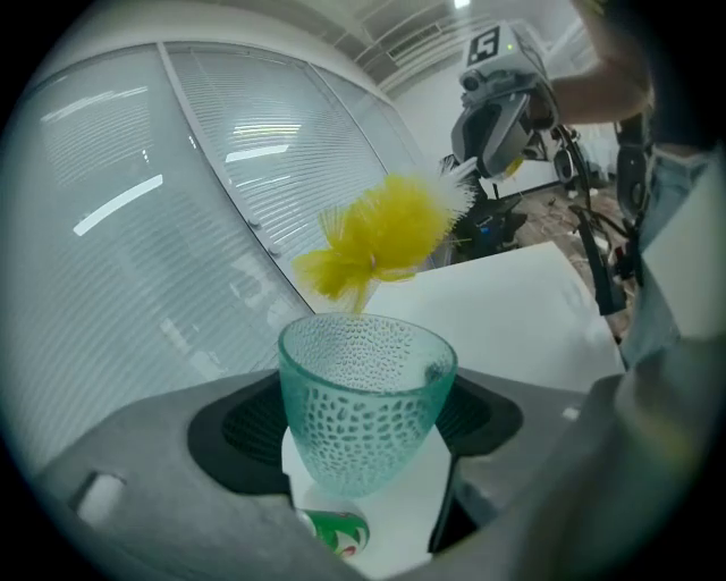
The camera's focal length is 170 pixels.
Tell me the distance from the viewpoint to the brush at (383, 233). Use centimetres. approx. 9.2 centimetres
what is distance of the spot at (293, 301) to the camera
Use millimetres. approx. 483 millimetres
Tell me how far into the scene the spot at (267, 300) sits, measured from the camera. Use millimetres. approx. 426 millimetres
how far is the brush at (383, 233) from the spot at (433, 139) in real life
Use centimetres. approx. 360.7 centimetres
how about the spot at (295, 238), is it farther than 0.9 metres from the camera no
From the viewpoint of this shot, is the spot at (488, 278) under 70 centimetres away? yes
